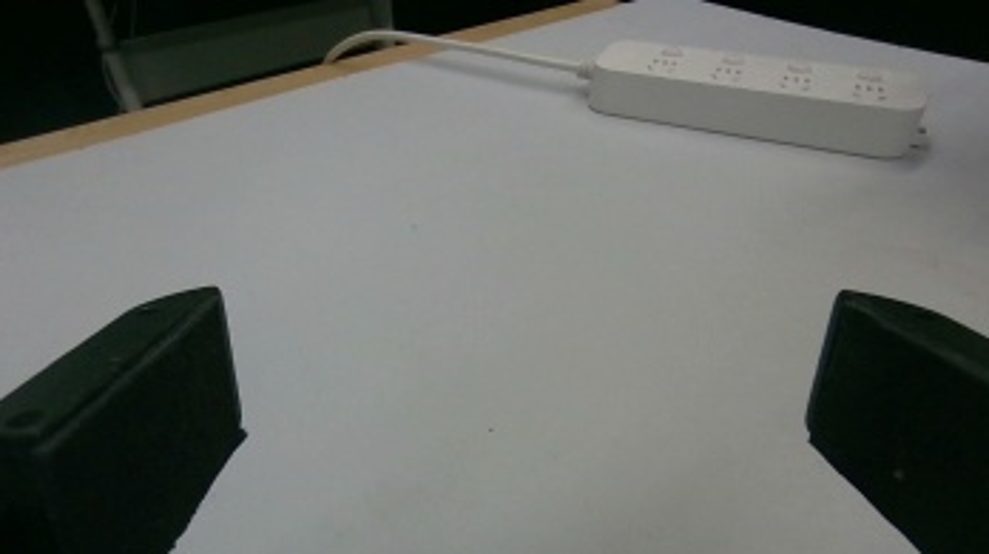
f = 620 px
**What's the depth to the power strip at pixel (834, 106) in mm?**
368 mm

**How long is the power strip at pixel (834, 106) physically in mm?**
197 mm

